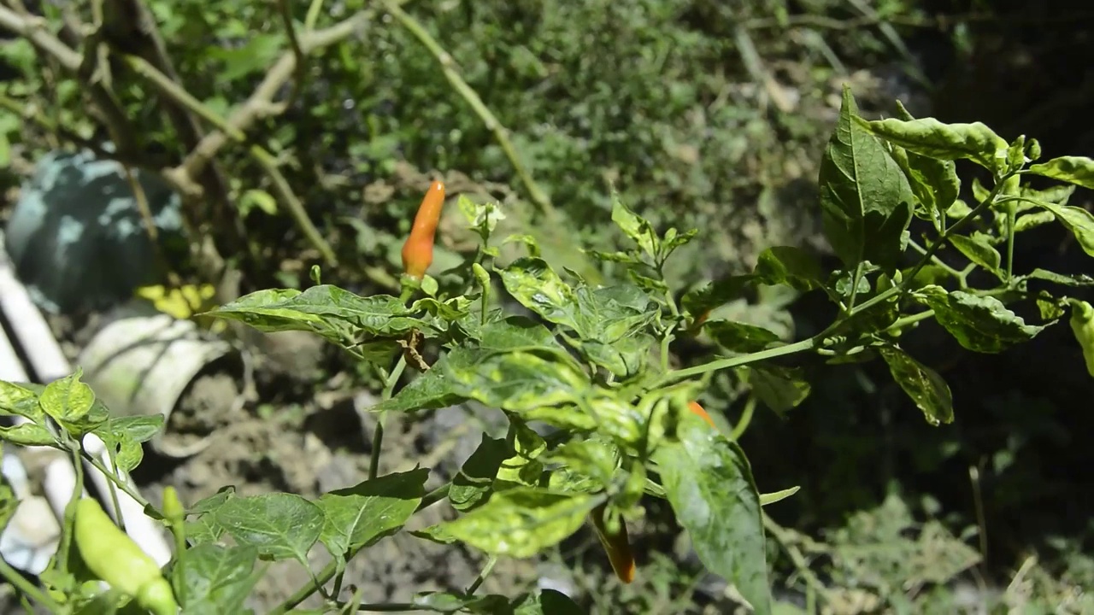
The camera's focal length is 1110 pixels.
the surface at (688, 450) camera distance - 28.7 centimetres.
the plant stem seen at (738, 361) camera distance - 33.7 centimetres.
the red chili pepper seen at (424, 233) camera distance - 48.3 centimetres.
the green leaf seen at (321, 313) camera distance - 35.4 centimetres.
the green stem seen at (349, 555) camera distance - 35.0 centimetres.
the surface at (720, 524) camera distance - 28.2 centimetres.
